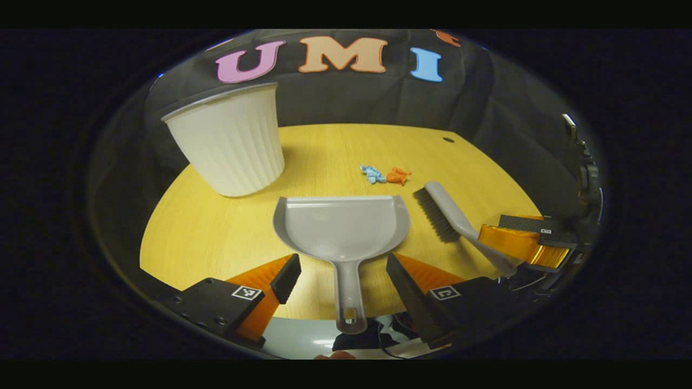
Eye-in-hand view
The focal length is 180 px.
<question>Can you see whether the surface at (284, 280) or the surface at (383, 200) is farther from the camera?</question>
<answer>The surface at (383, 200).</answer>
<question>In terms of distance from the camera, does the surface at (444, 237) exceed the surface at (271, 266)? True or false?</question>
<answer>True.</answer>
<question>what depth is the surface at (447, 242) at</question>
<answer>22.2 centimeters.</answer>
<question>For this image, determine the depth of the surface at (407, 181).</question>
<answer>33.5 centimeters.</answer>
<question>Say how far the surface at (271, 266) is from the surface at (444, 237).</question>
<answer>23.6 centimeters.</answer>
